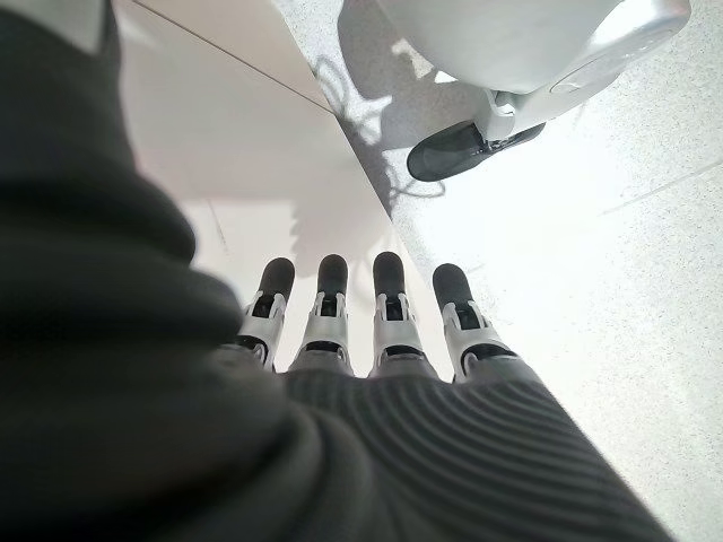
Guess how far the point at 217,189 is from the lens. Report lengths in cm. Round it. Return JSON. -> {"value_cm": 17}
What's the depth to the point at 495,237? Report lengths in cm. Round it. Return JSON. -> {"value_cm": 50}
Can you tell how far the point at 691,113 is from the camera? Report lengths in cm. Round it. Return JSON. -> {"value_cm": 40}
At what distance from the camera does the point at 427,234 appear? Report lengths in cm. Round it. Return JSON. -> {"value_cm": 52}
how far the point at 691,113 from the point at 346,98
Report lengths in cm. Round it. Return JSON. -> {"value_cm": 44}
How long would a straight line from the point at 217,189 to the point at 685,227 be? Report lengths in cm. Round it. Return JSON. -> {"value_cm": 57}
